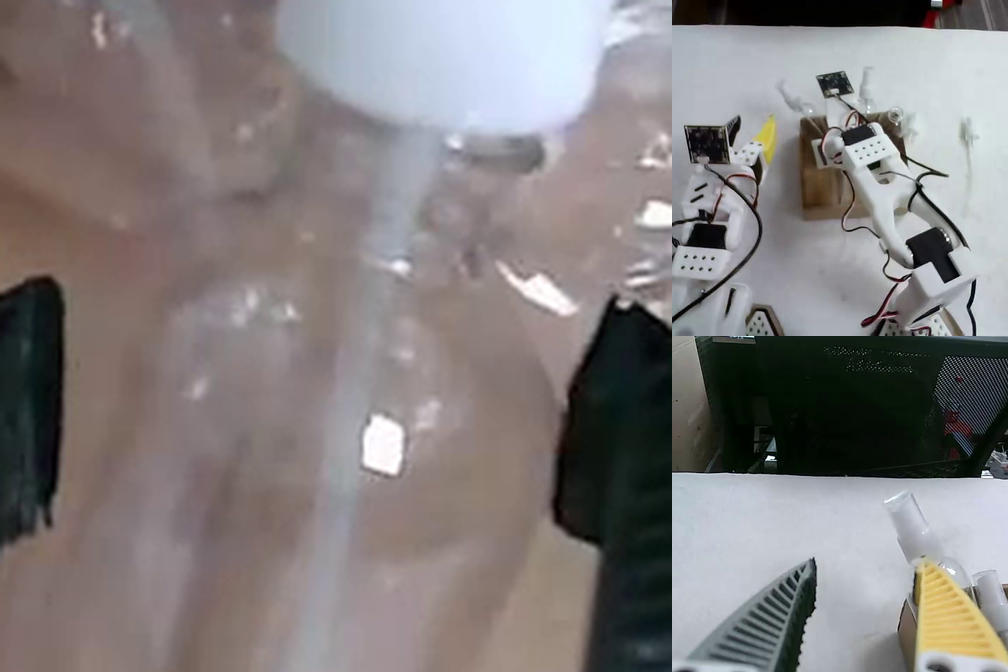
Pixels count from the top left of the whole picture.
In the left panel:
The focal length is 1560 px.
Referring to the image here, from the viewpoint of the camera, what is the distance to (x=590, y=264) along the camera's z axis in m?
0.167

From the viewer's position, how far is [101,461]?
152mm

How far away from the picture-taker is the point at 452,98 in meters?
0.110

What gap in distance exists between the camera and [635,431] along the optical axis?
0.382ft

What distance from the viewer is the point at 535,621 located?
17.6cm
